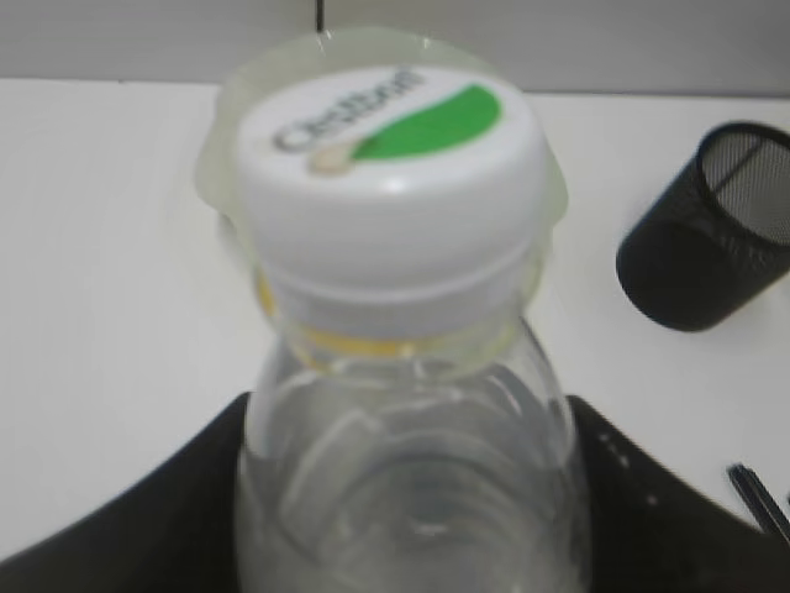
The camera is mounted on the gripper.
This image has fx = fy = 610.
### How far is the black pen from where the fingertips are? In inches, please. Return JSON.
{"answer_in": 12.1}

